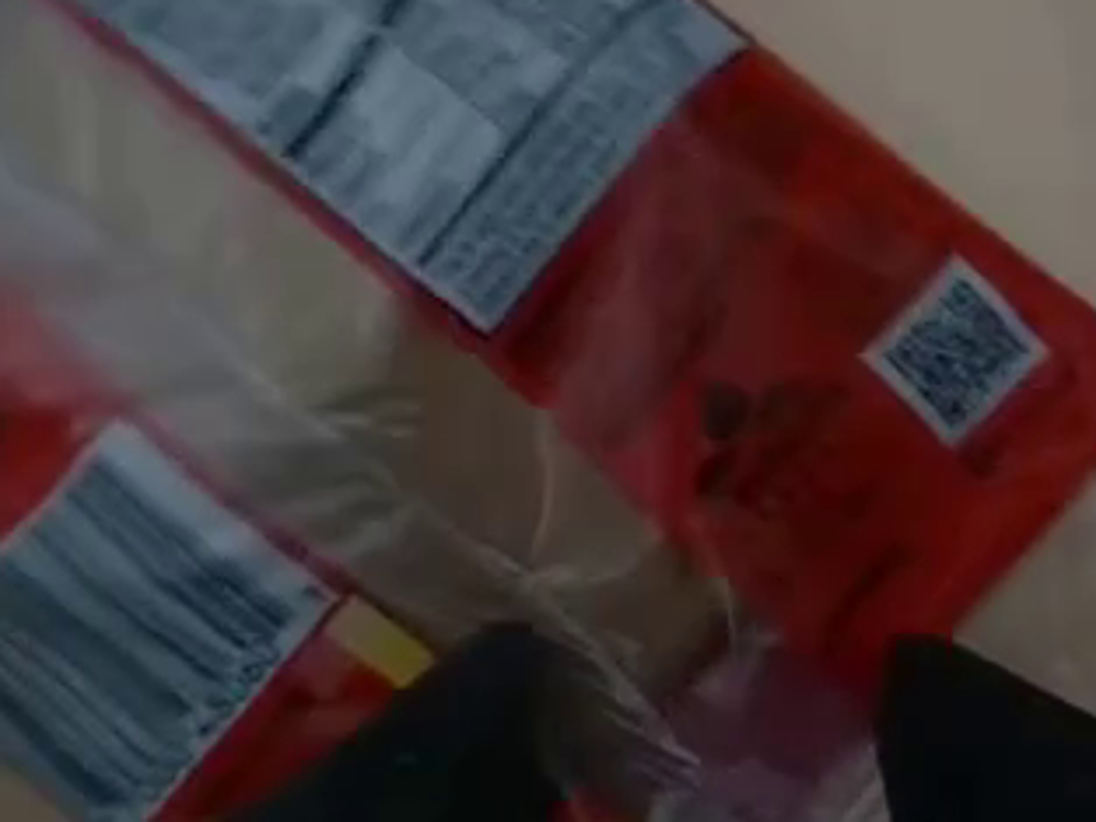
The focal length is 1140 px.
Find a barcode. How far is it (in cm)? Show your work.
Position in the image: (138, 613)
Edge pixels: (8, 757), (223, 512)
Size in pixels = √((223 - 8)² + (757 - 512)²) = 326 px
Real size ≈ 3.2 cm
Depth = focal length × real size / size in pixels = 1140 × 3.2 / 326 = 11.2 cm
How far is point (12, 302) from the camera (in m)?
0.110
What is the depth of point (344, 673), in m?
0.104
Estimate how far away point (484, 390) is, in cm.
10.4
